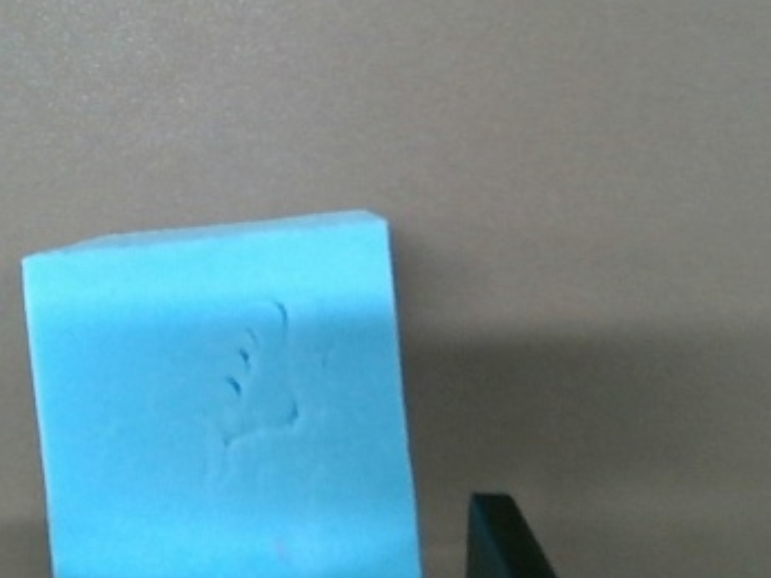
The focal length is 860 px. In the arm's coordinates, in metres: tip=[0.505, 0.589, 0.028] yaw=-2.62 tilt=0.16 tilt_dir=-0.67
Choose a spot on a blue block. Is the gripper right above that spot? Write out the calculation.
Blue block: at (225, 456)
Going straight down, the gripper lands at: (226, 512)
Offset right in the image ≈ 0.003 m
Offset up in the image ≈ 0.018 m
Image right, in the arm's axes = (cos(yaw), sin(yaw)) = (cos(-2.62), sin(-2.62)) = (-0.867, -0.498)
Image up, in the arm's axes = (-sin(yaw), cos(yaw)) = (0.498, -0.867)
Move = offset right * image right + offset up * image up = 0.003 * (-0.867, -0.498) + 0.018 * (0.498, -0.867) = (0.006, -0.017) m
Goal = tip + move = (0.505, 0.589) + (0.006, -0.017) = (0.511, 0.572) m
Distance to move = sqrt(0.006^2 + (-0.017)^2) = 0.018 m
Lined up (within 0.02 m)? 0.018 < 0.02, so yes
